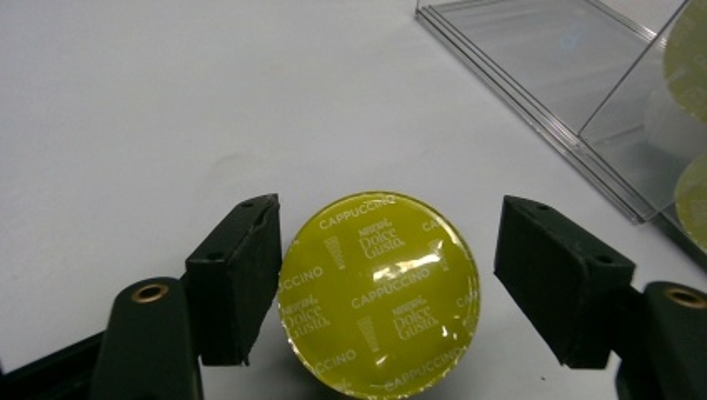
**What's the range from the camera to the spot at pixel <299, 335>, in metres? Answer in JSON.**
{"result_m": 0.095}

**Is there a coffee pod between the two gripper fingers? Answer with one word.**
Yes

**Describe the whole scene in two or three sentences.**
Two black gripper fingers are positioned on either side of a round, yellow-green Nescafé Dolce Gusto cappuccino capsule on a white surface. At the upper right is a clear holder with similar yellow-green capsules partly visible at the edge of the photo.

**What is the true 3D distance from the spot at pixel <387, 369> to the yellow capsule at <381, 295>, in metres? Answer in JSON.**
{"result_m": 0.030}

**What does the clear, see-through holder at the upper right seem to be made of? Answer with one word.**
Plastic

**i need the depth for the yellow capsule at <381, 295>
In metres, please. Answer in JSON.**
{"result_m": 0.093}

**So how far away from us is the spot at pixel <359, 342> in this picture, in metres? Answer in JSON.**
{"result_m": 0.110}

